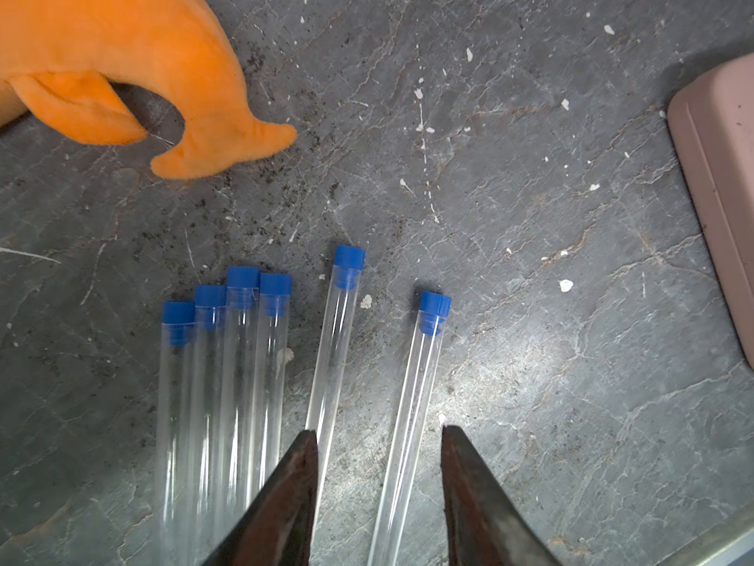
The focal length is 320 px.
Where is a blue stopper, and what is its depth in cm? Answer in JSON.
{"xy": [434, 303], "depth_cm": 17.0}
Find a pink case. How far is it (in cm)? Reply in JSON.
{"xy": [752, 116], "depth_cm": 15.7}
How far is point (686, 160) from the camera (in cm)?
17.8
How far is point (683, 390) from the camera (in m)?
0.179
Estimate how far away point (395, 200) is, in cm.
17.7
